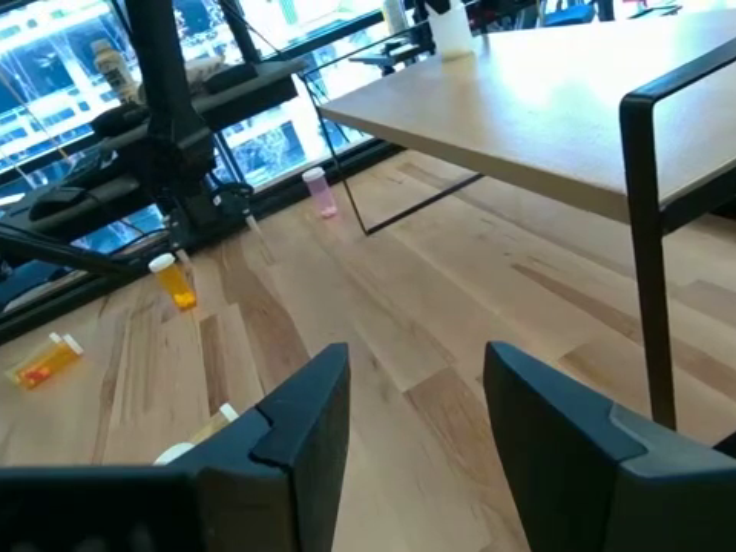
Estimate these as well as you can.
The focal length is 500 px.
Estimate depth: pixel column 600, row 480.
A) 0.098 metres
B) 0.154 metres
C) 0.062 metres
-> C)
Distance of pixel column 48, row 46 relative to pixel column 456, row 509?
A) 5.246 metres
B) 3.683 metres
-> B)
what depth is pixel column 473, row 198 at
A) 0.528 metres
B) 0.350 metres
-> A)
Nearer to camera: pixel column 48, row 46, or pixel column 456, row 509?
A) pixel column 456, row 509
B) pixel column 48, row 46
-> A)
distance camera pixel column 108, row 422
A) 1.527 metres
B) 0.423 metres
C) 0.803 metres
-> B)
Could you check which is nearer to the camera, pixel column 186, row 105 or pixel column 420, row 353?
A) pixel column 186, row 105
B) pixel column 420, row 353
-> B)
